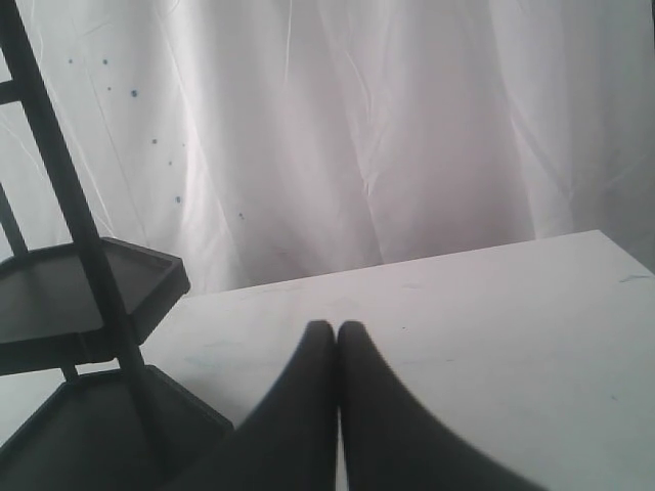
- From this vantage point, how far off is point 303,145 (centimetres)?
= 79.3
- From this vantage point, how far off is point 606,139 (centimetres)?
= 71.6
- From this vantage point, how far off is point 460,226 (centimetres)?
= 78.9
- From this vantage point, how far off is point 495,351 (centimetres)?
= 49.3
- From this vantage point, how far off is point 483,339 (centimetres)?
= 52.0
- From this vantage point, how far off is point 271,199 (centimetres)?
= 83.0
